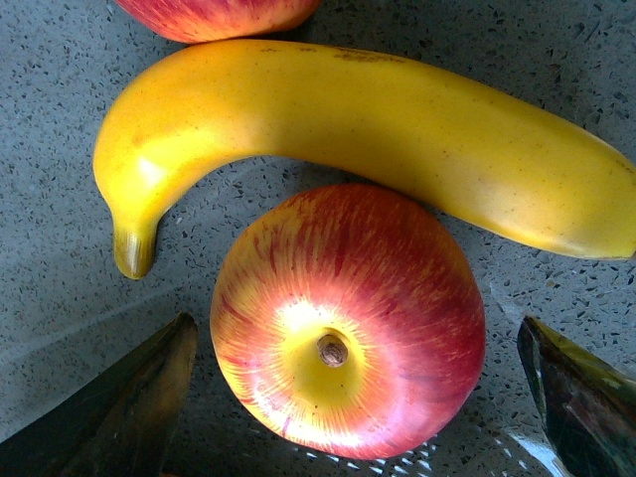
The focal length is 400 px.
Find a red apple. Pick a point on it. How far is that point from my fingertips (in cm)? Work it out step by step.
Where the fingertips would meet: at (352, 328), depth ~ 10.2 cm
Red apple: at (348, 325), depth ~ 8.9 cm
Ahead = object depth - fingertip depth = 8.9 - 10.2 = -1.3 cm
Right of the fingertips ~ -0.2 cm
Down from the fingertips ~ -0.3 cm
Straight-line distance = sqrt(ahead**2 + right**2 + down**2) = sqrt((-1.3)**2 + (-0.2)**2 + (-0.3)**2) = 1.3 cm
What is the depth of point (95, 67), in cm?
17.4
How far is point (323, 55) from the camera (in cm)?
10.7
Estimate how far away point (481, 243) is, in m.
0.141
